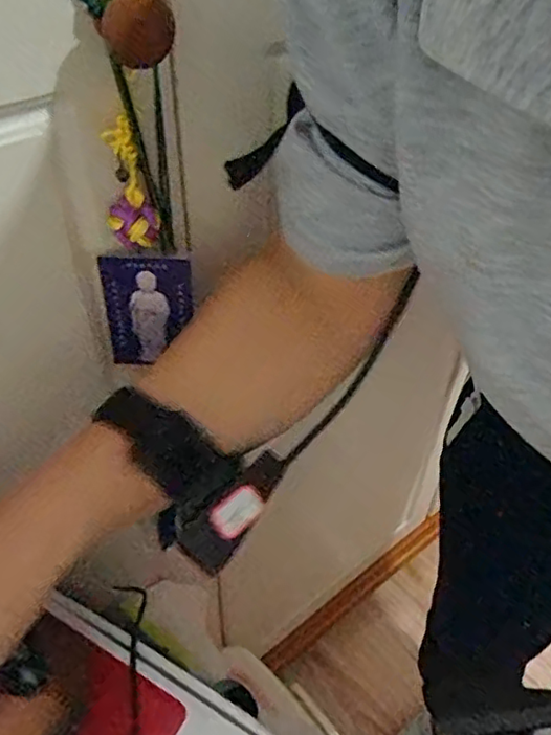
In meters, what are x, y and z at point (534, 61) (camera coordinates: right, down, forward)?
(0.073, -0.086, 0.174)

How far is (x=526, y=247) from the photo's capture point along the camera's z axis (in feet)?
0.806

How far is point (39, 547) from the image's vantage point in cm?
32.0

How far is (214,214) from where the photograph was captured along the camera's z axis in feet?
1.327

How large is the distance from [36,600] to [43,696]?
7.3 cm

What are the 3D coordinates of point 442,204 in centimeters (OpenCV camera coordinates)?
(6.7, -6.6, 25.4)

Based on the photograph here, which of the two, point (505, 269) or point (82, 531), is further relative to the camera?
point (82, 531)

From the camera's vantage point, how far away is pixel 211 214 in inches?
15.91

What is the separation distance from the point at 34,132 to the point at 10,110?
14mm

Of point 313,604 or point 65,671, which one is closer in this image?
point 65,671

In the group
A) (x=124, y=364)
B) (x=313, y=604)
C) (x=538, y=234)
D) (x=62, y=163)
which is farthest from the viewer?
(x=313, y=604)

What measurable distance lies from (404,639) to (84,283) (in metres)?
0.980

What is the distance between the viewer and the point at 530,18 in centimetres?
17.3

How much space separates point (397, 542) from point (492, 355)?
0.899 metres

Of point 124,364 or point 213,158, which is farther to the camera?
point 124,364

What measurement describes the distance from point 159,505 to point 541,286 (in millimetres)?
215

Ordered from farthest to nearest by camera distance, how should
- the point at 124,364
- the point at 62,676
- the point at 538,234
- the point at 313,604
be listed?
the point at 313,604 > the point at 124,364 > the point at 62,676 > the point at 538,234

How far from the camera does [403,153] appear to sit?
25.1 centimetres

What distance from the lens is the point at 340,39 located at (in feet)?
0.811

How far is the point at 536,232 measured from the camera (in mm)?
239

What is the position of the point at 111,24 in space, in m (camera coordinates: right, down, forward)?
(-0.072, -0.150, 0.275)

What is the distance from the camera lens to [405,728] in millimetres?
1038

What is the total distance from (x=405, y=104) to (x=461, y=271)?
7.5 centimetres
